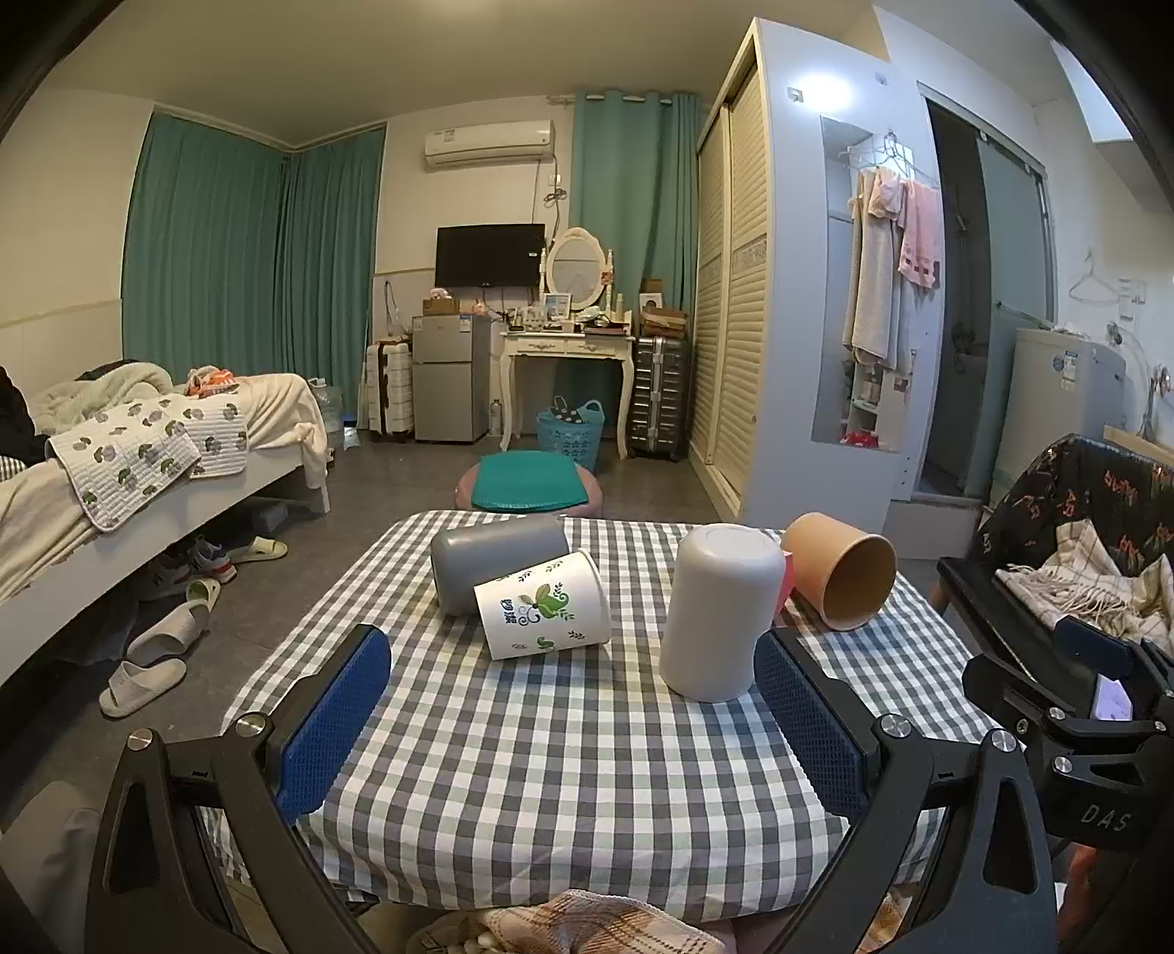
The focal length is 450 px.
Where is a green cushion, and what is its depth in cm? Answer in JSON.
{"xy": [515, 481], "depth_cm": 76.7}
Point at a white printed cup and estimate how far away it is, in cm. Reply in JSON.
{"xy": [548, 607], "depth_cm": 28.1}
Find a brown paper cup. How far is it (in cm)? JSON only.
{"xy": [853, 597], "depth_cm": 34.5}
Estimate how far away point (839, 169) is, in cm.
102.5
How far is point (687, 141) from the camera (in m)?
2.139
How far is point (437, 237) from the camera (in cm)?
255.0
